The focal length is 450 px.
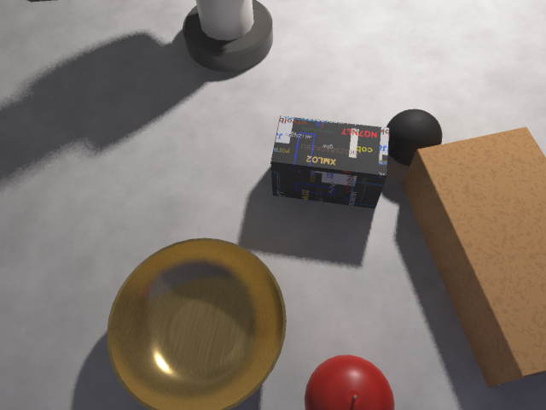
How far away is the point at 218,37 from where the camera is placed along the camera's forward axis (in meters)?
0.61

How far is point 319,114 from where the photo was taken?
596mm

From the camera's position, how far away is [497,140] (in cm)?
47.7

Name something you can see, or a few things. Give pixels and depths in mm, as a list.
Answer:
- bowl [196, 326]: 464 mm
- box [329, 161]: 474 mm
- ball [412, 134]: 501 mm

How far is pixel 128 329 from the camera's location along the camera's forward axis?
44.1cm

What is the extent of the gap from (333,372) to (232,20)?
454 millimetres

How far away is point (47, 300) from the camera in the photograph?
487mm

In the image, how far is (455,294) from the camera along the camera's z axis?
456mm

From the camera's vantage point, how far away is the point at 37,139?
592mm

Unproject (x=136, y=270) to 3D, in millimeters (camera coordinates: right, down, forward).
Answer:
(-137, 65, 449)

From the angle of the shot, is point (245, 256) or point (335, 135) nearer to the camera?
point (245, 256)

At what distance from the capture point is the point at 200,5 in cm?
58.7

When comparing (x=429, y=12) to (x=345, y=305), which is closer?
(x=345, y=305)

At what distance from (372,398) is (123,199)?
0.36m

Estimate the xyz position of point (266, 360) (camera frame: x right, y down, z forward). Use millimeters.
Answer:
(-6, 145, 419)

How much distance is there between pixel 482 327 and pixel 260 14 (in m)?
0.49

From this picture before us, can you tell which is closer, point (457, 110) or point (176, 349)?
point (176, 349)

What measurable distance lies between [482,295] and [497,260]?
38 mm
